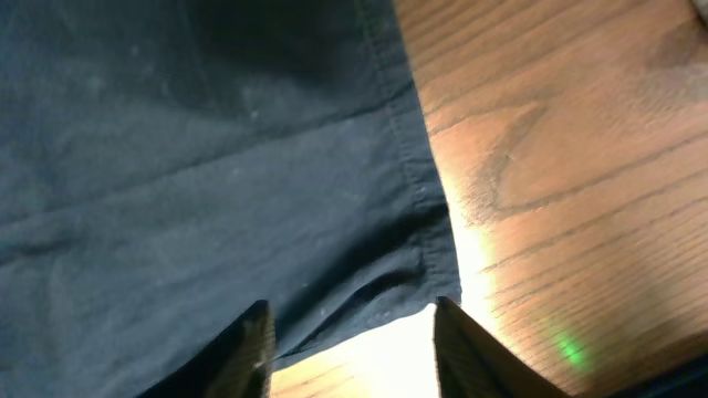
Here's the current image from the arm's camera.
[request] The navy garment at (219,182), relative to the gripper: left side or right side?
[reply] left
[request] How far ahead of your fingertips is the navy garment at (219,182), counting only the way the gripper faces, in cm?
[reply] 7.2
